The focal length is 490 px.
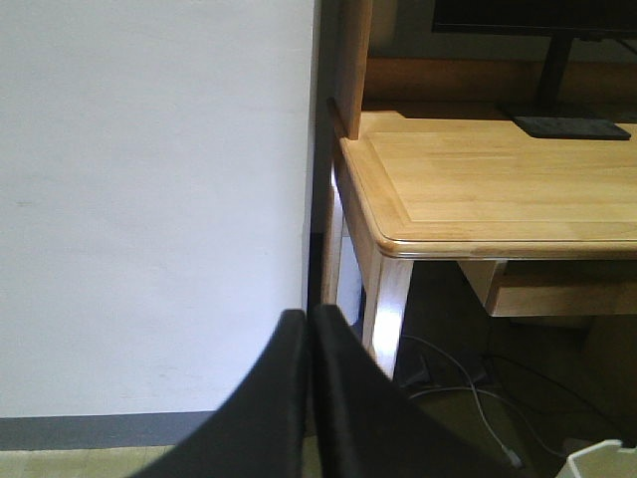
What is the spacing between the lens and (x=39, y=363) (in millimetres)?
967

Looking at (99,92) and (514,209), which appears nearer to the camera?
(514,209)

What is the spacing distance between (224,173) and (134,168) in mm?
138

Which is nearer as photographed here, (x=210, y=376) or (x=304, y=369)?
(x=304, y=369)

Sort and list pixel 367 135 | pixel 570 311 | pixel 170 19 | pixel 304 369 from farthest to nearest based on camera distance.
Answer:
pixel 367 135
pixel 170 19
pixel 570 311
pixel 304 369

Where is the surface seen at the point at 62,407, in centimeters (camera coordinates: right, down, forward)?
(-51.3, 39.5, 103.5)

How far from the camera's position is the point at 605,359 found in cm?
136.3

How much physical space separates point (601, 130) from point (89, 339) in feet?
3.259

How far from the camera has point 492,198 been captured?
0.622 m

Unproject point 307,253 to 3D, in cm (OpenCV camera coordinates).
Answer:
(-0.2, 6.3, 88.3)

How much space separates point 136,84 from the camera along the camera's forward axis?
706mm

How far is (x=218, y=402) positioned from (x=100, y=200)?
52.4 cm

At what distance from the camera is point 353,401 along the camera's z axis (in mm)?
74

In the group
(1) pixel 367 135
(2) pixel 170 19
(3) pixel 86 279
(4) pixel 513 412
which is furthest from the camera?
(4) pixel 513 412

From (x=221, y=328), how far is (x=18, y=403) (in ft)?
1.526

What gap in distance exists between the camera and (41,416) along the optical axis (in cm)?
104.4

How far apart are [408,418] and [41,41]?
2.464 feet

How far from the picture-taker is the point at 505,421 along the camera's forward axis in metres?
1.238

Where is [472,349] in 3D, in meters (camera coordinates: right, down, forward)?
(0.477, 0.380, 1.444)

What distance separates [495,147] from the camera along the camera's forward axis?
2.522 feet

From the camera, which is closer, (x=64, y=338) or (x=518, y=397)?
(x=64, y=338)

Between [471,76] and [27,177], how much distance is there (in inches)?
31.72

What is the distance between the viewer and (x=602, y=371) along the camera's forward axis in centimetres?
136.6
